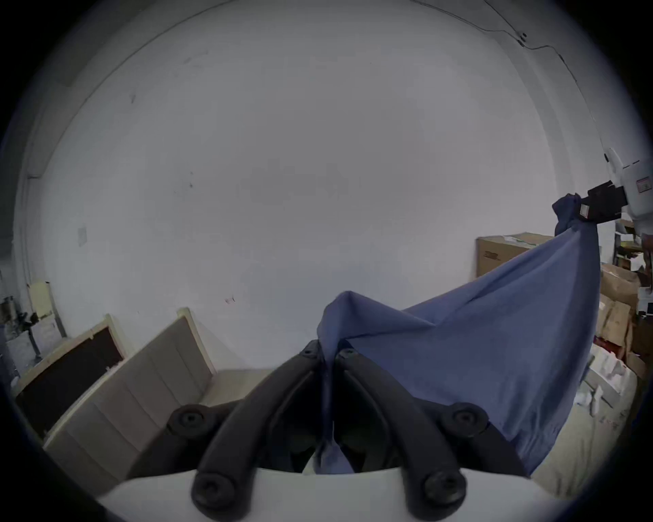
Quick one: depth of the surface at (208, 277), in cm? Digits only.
78.4
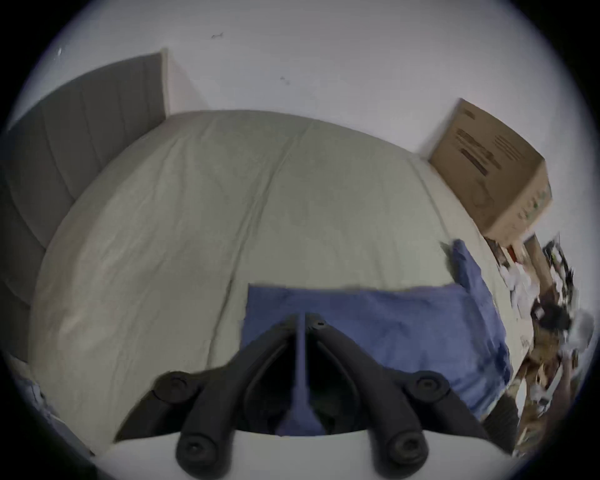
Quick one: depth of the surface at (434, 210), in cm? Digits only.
46.0
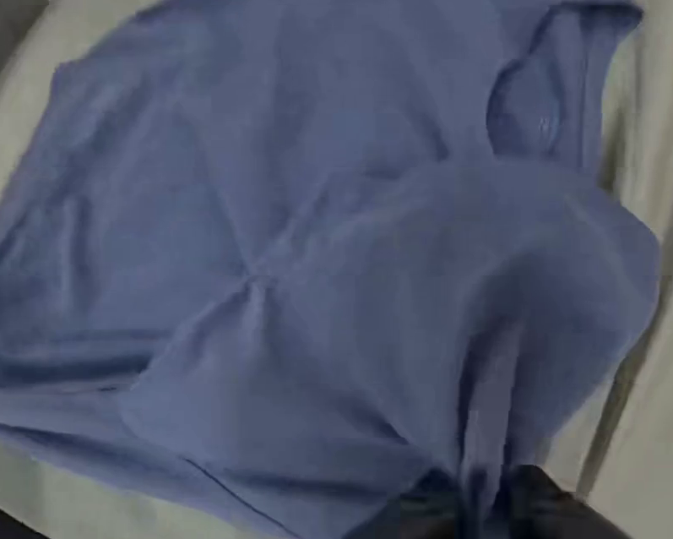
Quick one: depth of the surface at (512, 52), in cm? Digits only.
22.4
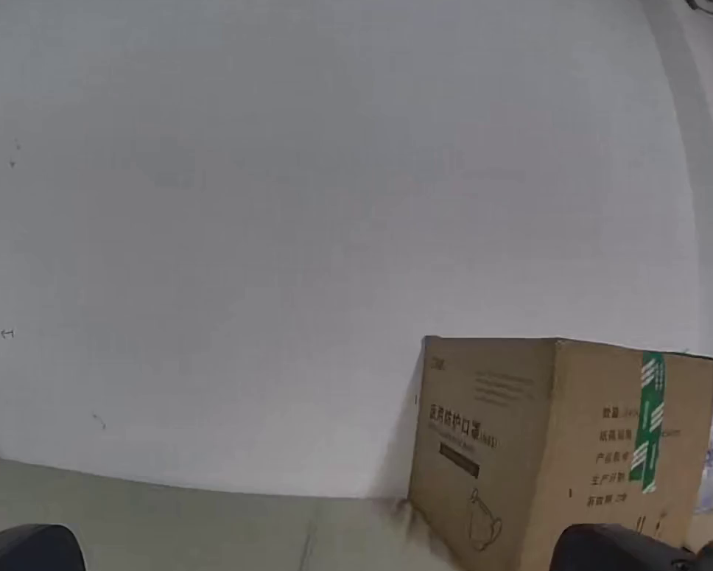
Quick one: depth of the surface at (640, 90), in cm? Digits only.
157.6
